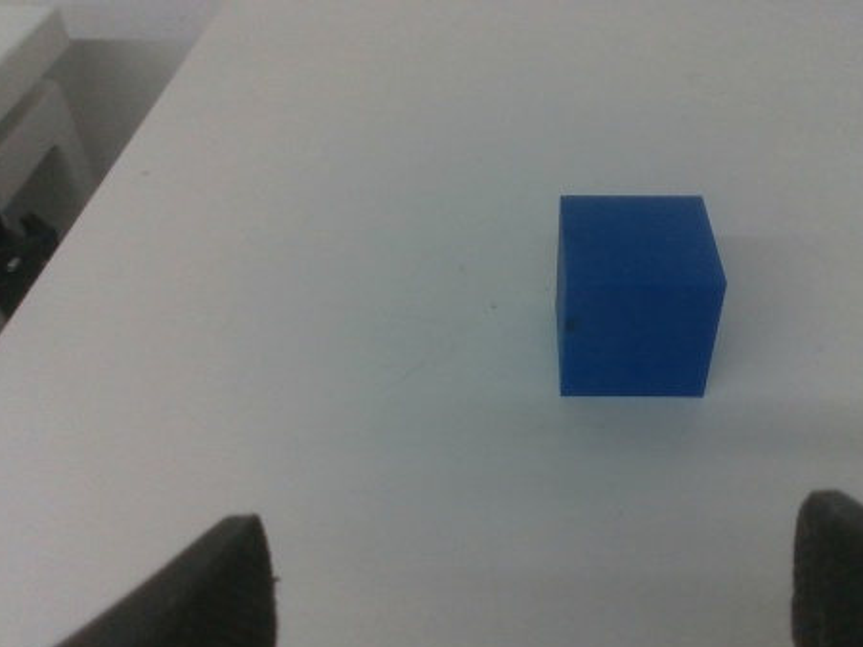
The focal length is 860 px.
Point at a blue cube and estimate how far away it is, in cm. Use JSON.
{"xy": [641, 276], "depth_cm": 25.7}
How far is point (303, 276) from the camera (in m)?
0.34
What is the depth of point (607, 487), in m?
0.26
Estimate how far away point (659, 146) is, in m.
0.41
